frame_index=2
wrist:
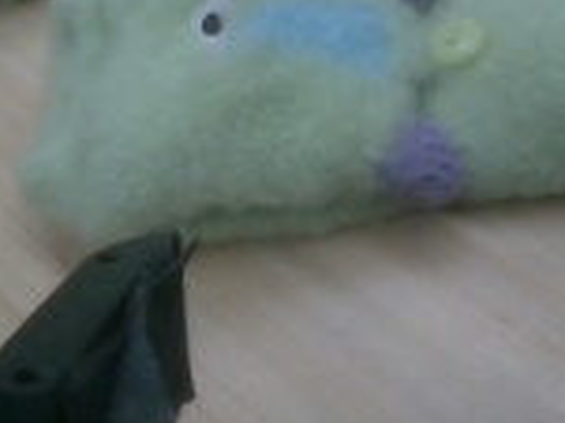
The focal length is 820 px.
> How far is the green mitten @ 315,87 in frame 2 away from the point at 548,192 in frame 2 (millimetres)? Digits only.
48
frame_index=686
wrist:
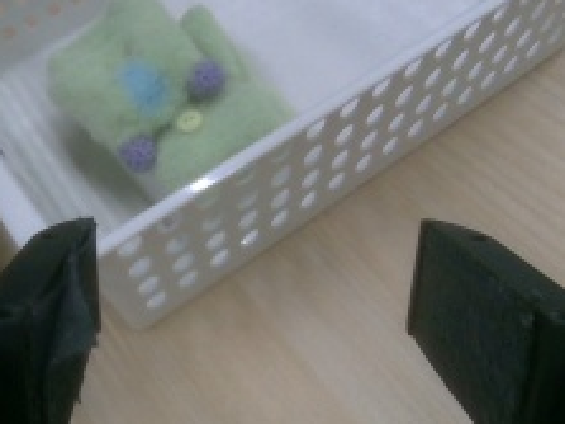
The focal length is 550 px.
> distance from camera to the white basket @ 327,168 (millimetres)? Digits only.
220
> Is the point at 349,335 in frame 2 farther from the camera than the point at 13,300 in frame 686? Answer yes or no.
Yes
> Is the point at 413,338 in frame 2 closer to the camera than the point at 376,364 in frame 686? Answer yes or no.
Yes
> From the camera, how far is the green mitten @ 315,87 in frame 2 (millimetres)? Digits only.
147
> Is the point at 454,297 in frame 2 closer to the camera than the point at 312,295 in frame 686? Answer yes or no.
Yes
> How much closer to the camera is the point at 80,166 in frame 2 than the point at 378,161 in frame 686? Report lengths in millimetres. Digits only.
91
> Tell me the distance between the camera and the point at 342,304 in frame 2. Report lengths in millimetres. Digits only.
148
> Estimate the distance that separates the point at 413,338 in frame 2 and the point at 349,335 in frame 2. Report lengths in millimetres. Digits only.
11
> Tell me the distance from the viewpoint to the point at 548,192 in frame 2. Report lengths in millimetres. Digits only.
149
